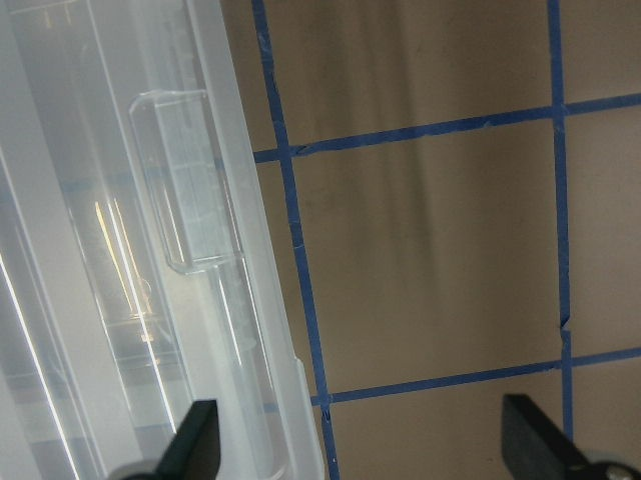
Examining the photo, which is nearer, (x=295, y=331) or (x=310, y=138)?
(x=310, y=138)

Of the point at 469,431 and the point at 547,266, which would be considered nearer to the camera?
the point at 547,266

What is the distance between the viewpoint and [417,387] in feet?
1.501

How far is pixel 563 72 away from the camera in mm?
392

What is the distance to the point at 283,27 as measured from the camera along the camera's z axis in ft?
1.246

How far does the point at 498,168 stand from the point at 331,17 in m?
0.192

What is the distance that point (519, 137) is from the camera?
40.4 centimetres

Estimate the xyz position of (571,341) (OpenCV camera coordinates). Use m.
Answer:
(0.240, 0.098, 0.449)

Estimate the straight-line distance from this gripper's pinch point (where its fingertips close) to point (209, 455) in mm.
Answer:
51

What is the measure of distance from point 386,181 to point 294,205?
0.273 feet

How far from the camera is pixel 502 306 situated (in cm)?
44.0

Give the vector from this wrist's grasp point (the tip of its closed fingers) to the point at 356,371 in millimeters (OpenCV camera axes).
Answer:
(21, 70, 292)

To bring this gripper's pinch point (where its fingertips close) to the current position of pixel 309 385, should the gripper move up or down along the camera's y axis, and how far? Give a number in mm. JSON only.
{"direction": "down", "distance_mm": 85}

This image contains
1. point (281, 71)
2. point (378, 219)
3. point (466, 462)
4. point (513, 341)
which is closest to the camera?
point (281, 71)

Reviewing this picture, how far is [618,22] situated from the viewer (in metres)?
0.383

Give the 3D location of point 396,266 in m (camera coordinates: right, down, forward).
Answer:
(0.068, 0.024, 0.429)

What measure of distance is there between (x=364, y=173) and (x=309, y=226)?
6.7 cm

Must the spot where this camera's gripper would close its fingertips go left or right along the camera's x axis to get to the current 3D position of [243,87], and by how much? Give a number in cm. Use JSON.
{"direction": "left", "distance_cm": 7.8}

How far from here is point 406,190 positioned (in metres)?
0.413

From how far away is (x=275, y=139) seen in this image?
400 mm

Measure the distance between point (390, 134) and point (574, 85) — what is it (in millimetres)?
161

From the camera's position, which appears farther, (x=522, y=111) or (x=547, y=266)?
(x=547, y=266)

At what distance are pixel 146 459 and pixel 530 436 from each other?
0.384 meters

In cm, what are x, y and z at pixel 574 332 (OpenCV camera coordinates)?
(24.2, 8.9, 44.7)

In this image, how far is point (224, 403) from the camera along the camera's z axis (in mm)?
369

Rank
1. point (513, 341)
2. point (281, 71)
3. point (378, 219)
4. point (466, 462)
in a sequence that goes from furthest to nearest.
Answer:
1. point (466, 462)
2. point (513, 341)
3. point (378, 219)
4. point (281, 71)

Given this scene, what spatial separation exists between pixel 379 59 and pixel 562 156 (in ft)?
0.596
